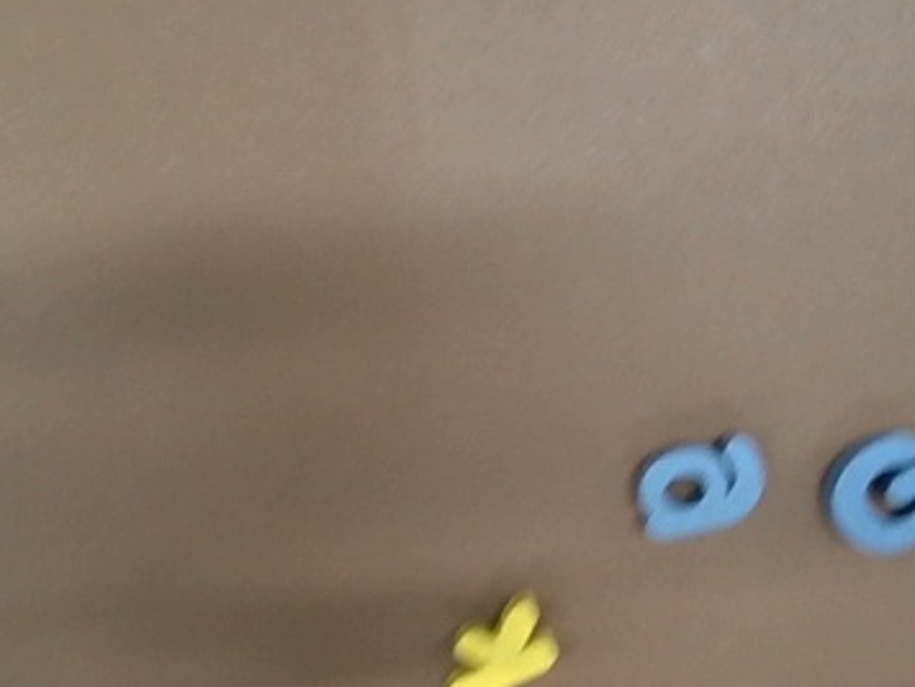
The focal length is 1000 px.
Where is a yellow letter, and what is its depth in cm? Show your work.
Pixel: (505, 654)
Edge pixels: (448, 676), (545, 628)
Size in the image = sqrt((545 - 448)^2 + (676 - 628)^2) = 108 px
Real size: about 3.2 cm
Distance = focal length * real size / size in the image = 1000 * 3.2 / 108 = 29.6 cm
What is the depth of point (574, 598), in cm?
28.8
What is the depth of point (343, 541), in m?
0.284
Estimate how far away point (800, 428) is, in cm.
27.1
